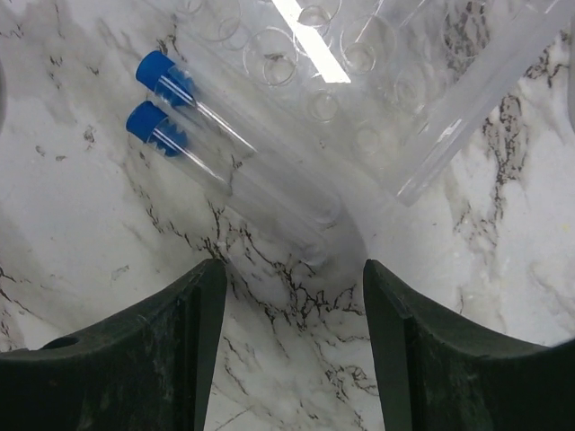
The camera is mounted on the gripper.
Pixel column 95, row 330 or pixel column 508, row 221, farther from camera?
pixel column 508, row 221
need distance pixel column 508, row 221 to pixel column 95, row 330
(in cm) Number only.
14.1
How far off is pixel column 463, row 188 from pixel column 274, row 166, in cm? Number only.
7.1
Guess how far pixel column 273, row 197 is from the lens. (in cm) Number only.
14.9
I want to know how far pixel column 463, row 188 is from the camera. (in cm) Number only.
14.3
